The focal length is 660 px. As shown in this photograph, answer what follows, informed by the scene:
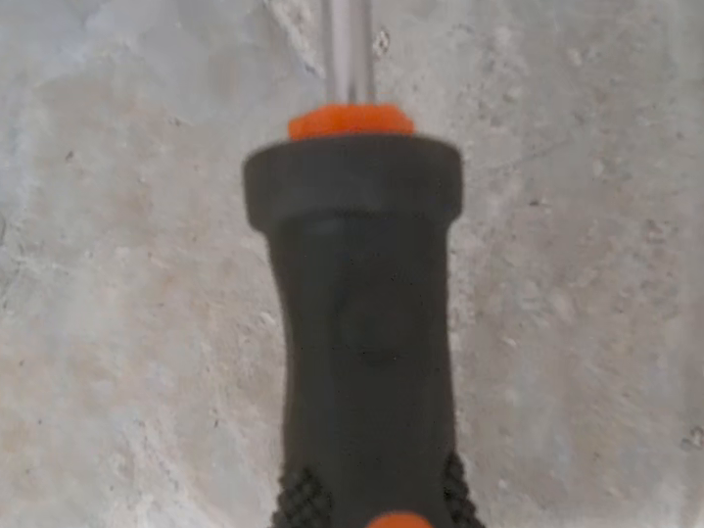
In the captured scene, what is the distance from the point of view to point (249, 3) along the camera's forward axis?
13.1 centimetres

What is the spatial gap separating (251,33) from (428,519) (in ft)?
0.311

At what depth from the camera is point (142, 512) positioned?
0.442ft

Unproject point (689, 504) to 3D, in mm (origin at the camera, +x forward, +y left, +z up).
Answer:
(126, -70, -46)

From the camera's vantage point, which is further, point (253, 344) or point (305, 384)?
point (253, 344)

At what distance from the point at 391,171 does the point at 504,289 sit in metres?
0.063

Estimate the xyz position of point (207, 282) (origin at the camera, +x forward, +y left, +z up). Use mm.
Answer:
(133, 28, -4)

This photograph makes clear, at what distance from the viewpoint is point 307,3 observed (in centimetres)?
13.0

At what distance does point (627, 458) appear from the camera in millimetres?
127

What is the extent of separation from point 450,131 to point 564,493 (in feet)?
0.234

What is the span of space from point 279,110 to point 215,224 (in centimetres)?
2.4

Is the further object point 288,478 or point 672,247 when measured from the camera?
point 672,247

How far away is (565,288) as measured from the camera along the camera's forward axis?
0.127m

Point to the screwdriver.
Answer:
(367, 319)

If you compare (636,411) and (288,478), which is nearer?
(288,478)

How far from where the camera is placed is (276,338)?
0.132 metres

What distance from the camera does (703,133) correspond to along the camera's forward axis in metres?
0.125

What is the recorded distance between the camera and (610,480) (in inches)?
5.01
